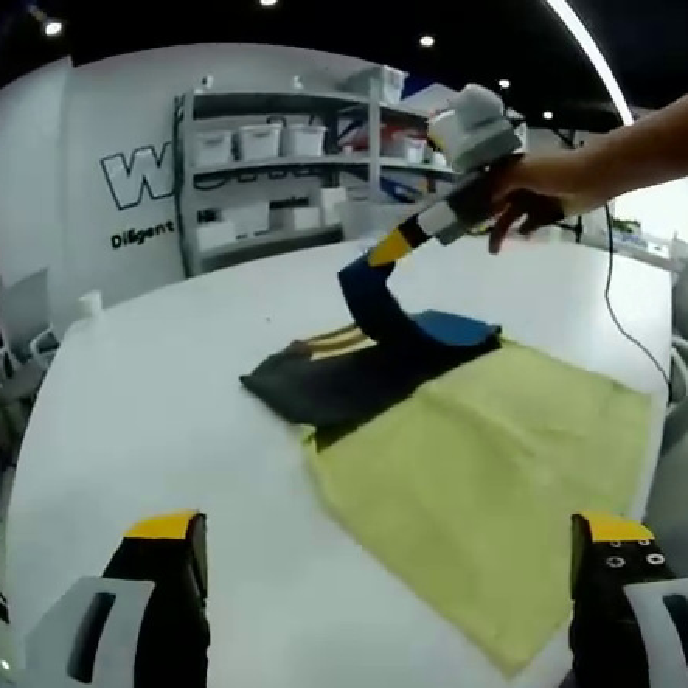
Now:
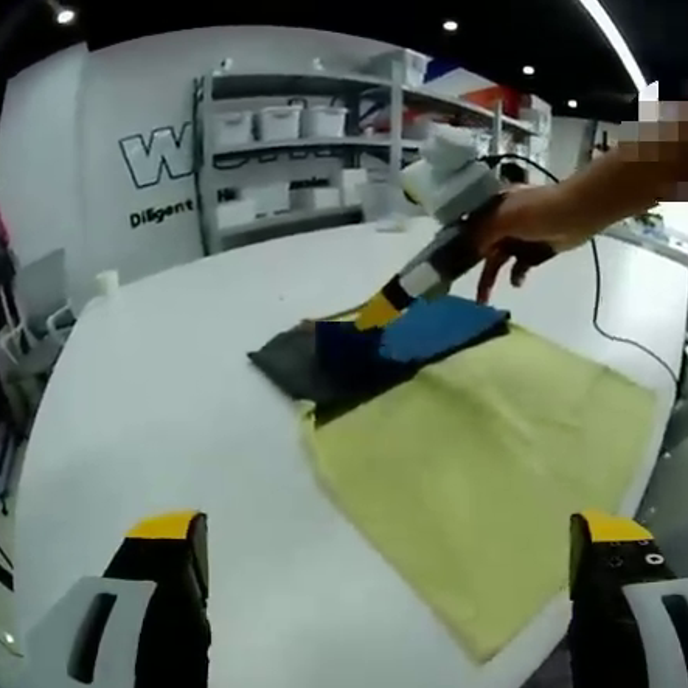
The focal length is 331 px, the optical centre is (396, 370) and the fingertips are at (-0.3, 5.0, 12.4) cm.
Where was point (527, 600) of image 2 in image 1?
[543, 614]
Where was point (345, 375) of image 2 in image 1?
[342, 396]
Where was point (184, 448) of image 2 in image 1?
[178, 475]
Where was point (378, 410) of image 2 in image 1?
[378, 431]
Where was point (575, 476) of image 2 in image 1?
[580, 485]
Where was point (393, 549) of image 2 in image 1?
[403, 566]
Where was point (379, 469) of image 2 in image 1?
[386, 490]
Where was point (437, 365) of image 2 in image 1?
[434, 382]
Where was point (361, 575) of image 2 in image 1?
[369, 591]
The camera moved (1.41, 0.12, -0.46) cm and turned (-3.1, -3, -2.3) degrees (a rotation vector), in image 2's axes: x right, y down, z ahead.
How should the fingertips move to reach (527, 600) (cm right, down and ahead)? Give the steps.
Match in image 1: (543, 614)
Lens distortion: too large to triangulate
Depth ≈ 15.7 cm
Right of the camera ≈ 8.2 cm
Down from the camera ≈ 14.4 cm
Offset = (right, down, depth) − fingertips = (8.2, 14.4, 15.7) − (-0.3, 5.0, 12.4) = (8.5, 9.4, 3.3) cm
Would closing now pinch that exact spot? no
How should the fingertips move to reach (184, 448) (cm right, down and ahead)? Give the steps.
Match in image 1: (178, 475)
Lens distortion: too large to triangulate
Depth ≈ 25.7 cm
Right of the camera ≈ -19.9 cm
Down from the camera ≈ 7.3 cm
Offset = (right, down, depth) − fingertips = (-19.9, 7.3, 25.7) − (-0.3, 5.0, 12.4) = (-19.6, 2.3, 13.3) cm
Would closing now pinch that exact spot? no
